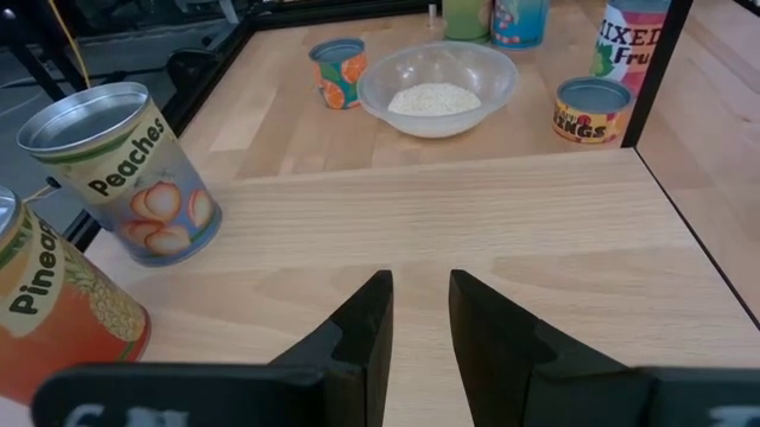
Prompt: If the two objects were slid sideways until they lined up along the camera's line of sight, which would be blocked from view, the blue can @ (524, 24) or the orange can @ (75, 322)? Return JSON.
Response: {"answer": "the blue can"}

Prompt: Sweeping your eyes across from the left edge, would the blue can @ (524, 24) be seen after or before the midpoint? Return JSON.
Response: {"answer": "after"}

Prompt: If the image is given a quarter turn clockwise, would the orange can @ (75, 322) end up below or above the low yellow can @ (595, 99)? Return JSON.
Response: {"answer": "above"}

Prompt: Is the pixel column number of the low yellow can @ (595, 99) lower than that of the image's centre column? Return JSON.
Response: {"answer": "no"}

Prompt: Coming at the tall can @ (101, 140) from the same side as the blue can @ (524, 24): is that the right or left in the camera image? Return JSON.
Response: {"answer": "right"}

Prompt: A rope from the camera is just long enough to reach the low yellow can @ (595, 99). Would it reach the tall can @ (101, 140) too? Return JSON.
Response: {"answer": "yes"}

